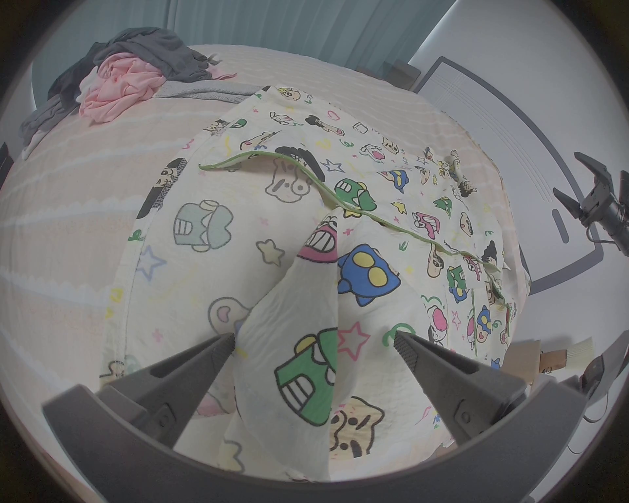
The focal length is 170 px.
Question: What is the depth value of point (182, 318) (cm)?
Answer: I'd estimate 8.4 cm.

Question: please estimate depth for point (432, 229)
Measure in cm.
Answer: 18.5 cm from the camera.

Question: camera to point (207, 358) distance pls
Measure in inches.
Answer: I'd say 2.4 in.

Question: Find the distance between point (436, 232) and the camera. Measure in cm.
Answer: Approximately 18.6 cm.

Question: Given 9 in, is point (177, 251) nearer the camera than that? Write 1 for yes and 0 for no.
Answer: 1

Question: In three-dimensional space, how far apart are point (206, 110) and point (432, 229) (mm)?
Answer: The distance is about 341 mm.

